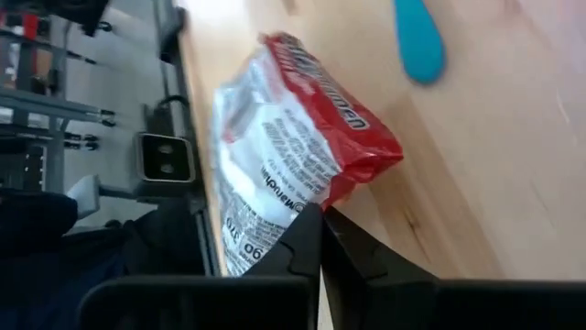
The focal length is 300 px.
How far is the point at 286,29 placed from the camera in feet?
0.69

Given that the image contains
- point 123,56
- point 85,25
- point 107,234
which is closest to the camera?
point 85,25

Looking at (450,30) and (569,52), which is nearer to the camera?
(569,52)

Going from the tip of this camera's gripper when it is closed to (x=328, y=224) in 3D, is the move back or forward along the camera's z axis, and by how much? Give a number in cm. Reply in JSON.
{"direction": "back", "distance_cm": 2.3}

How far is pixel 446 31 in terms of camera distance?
13.7 cm

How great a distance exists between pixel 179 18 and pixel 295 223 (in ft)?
1.03

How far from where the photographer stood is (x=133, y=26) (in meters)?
3.03

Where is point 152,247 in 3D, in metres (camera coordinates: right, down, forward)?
(-0.335, 0.190, 0.706)

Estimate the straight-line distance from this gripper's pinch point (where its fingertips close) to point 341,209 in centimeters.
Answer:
5.9

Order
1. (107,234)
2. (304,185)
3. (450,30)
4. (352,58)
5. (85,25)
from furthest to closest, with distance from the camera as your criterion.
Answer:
(107,234), (85,25), (352,58), (450,30), (304,185)

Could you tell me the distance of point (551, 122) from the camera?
0.11m

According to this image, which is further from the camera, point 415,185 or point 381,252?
point 415,185

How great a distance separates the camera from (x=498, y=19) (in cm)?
12.3

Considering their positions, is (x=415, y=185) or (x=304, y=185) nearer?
(x=304, y=185)

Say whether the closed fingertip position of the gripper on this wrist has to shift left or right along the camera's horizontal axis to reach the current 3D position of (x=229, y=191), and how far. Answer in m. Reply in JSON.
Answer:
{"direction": "left", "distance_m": 0.040}

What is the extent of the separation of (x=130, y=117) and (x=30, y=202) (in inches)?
95.51

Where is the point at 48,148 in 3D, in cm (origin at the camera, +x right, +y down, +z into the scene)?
(-250.6, -18.6, 303.3)

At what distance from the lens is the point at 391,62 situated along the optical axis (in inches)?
6.06

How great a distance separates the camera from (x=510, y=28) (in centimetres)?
12.0

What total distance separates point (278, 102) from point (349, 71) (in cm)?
6.8

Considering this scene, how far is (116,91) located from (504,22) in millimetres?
3710

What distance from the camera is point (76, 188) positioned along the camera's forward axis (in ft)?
2.64

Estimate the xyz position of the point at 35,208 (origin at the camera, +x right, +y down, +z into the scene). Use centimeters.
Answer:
(-58.9, 9.4, 67.5)

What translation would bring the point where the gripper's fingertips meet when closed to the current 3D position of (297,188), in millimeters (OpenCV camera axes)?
(-9, -11, 0)

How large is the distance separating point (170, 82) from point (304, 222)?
0.970 feet

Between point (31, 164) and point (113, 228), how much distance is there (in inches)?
114.34

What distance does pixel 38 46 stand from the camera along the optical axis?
10.962ft
